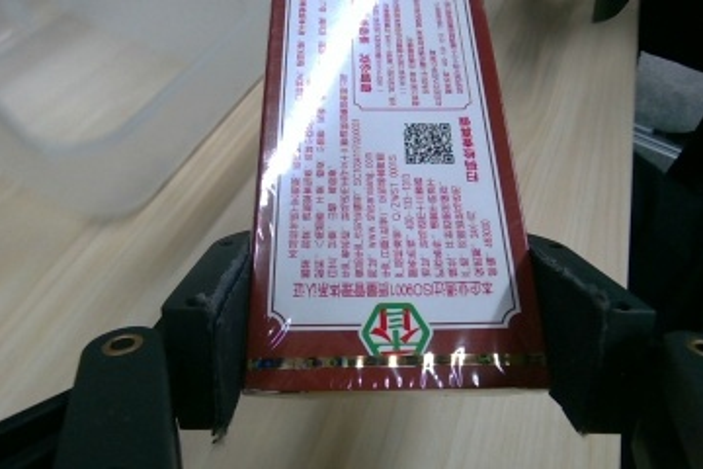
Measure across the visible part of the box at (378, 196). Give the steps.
Physical size ≈ 5.2 cm
Edges: (258, 196), (516, 196)
Size in pixels = 516 - 258 = 258 px
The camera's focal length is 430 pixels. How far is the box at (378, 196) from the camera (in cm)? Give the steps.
Distance = focal length · physical size / size in pixels = 430 · 5.2 / 258 = 8.7 cm
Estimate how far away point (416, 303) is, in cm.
7.7
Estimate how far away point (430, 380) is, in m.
0.073
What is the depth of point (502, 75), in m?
0.276
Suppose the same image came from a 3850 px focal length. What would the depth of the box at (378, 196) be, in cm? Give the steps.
Distance = focal length · physical size / size in pixels = 3850 · 5.2 / 258 = 77.6 cm
